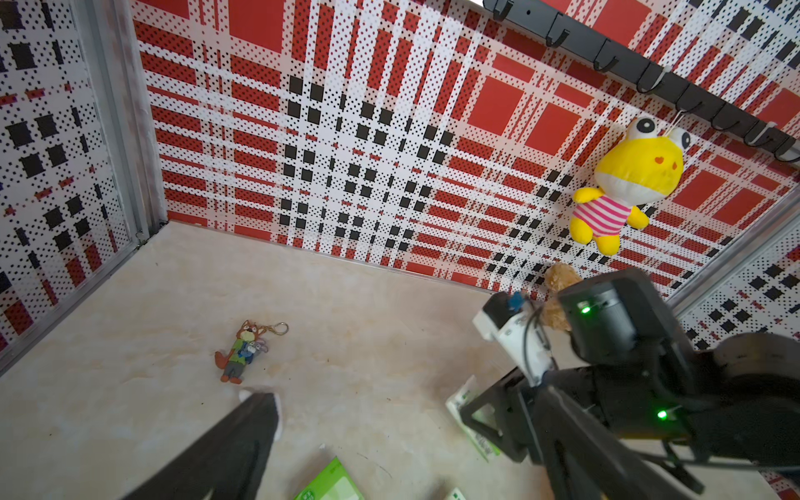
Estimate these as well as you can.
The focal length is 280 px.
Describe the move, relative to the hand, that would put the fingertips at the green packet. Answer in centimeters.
left by 6.8 centimeters / down by 23.3 centimeters / forward by 9.1 centimeters
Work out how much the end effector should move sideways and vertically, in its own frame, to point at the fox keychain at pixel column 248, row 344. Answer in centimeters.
left by 20.1 centimeters / down by 18.4 centimeters
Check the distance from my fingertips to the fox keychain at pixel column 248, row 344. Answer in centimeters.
34.4 centimeters
